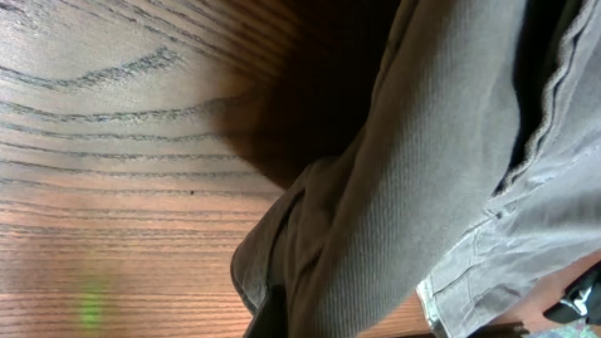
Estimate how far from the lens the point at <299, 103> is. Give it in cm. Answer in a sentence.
From the viewpoint of this photo, the point at <299, 103> is 13.8 cm away.

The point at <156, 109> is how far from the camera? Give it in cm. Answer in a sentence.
The point at <156, 109> appears at a camera distance of 12.0 cm.

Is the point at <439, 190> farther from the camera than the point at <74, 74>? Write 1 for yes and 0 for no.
0

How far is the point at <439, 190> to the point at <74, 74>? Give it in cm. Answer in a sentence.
The distance from the point at <439, 190> to the point at <74, 74> is 9.3 cm.

